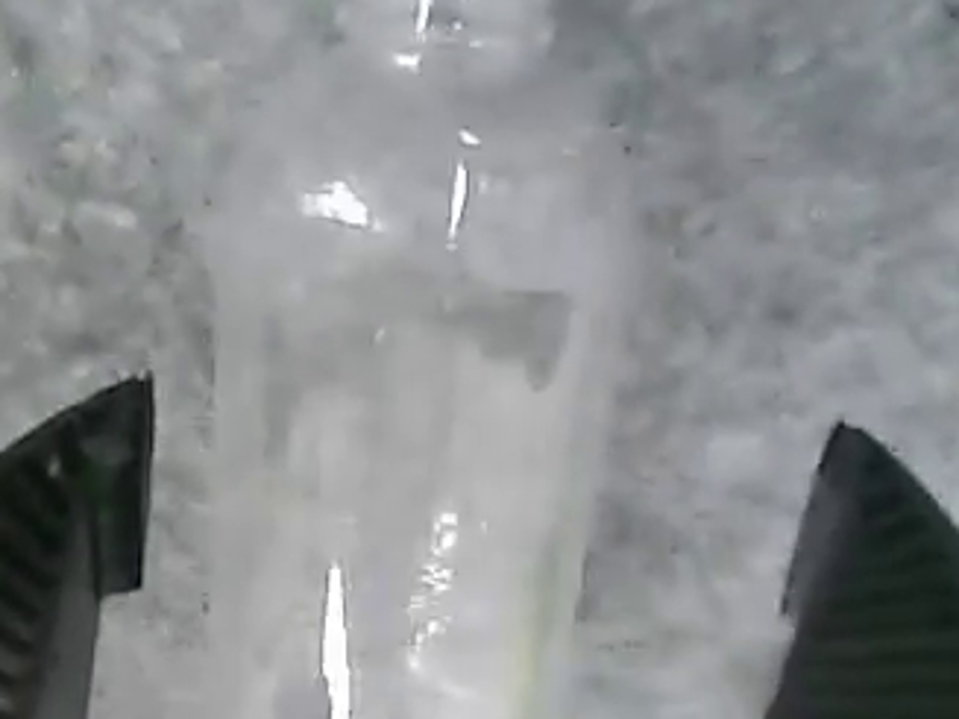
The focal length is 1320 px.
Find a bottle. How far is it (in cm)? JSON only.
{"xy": [414, 233], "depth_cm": 15.7}
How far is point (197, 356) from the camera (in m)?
0.165
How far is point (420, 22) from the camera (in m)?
0.149
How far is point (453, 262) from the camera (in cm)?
15.8
